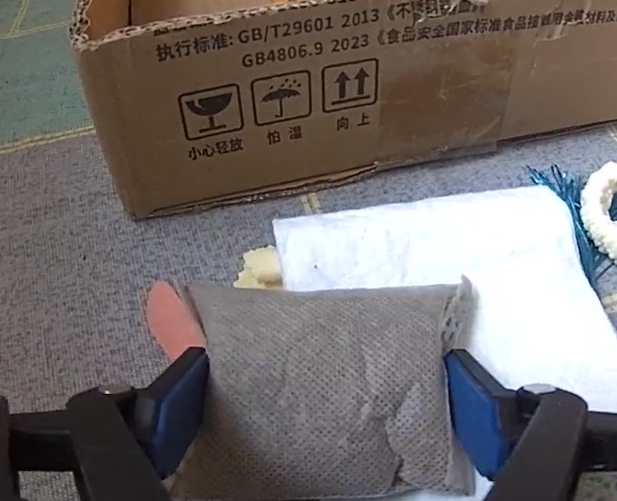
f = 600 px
1. What's the distance to the point at (x=228, y=490) from the camera position?
Looks like 5 inches.
2. Range to the point at (x=560, y=473)?
That's 3 inches.
3. If I'm looking through this camera, how far away is the point at (x=160, y=2)?
Depth: 13 inches.
4. Which is closer to where the photo was taken from, the point at (x=339, y=6) or the point at (x=30, y=20)?
The point at (x=339, y=6), it seems.
5. i need the depth for the point at (x=591, y=35)
I'd say 8 inches.
6. Find the depth of the point at (x=558, y=486).
I'd say 3 inches.
